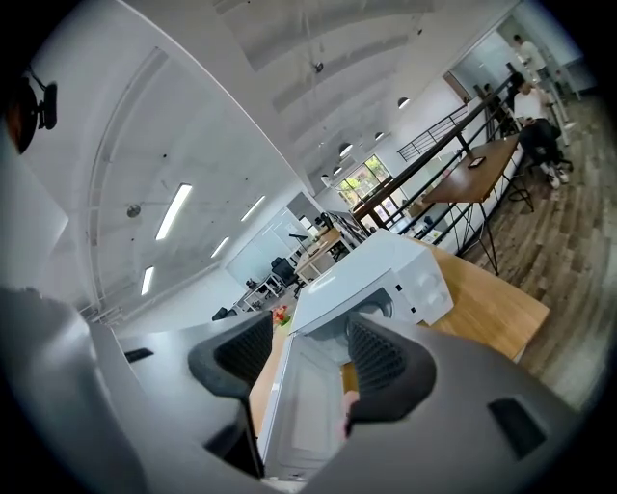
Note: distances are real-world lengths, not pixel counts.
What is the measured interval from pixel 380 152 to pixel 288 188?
440.7 cm

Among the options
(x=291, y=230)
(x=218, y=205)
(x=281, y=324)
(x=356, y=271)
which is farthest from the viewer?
(x=291, y=230)

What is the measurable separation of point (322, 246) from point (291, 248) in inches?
137.74

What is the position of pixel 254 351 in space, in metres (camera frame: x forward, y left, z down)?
(0.075, 0.034, 0.066)

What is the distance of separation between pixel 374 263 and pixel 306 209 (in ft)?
18.079

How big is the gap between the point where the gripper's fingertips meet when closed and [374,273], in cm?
31.3

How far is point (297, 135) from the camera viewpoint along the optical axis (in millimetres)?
3663

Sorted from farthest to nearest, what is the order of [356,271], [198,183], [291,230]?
[291,230] → [198,183] → [356,271]

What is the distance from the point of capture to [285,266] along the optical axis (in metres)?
3.818

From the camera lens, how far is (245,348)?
6.8 cm

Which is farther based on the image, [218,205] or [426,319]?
[218,205]

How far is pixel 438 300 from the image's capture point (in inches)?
11.34

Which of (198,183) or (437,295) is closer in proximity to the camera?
(437,295)

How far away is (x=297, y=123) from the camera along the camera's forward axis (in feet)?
10.530

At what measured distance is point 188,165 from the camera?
2.126m

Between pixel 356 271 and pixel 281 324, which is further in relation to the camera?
pixel 281 324

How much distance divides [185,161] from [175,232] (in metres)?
2.233

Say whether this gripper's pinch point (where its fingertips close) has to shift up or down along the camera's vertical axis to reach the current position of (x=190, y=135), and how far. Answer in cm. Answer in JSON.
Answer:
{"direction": "up", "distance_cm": 185.3}

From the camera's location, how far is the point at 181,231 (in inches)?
134.91

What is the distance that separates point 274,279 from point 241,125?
4670mm

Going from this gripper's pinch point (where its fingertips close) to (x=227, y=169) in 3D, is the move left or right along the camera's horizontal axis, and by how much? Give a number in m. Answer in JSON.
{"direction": "left", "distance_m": 2.018}

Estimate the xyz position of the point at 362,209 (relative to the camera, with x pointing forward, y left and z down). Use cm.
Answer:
(118.7, -46.0, -29.6)

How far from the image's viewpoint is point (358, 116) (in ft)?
12.925

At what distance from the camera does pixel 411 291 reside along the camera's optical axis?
0.307 m

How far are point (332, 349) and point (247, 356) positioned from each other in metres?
0.529

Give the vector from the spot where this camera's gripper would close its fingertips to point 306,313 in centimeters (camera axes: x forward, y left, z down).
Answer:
(34.9, 0.4, 17.5)

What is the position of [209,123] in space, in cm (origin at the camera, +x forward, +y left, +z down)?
(173.2, 167.9, -204.7)
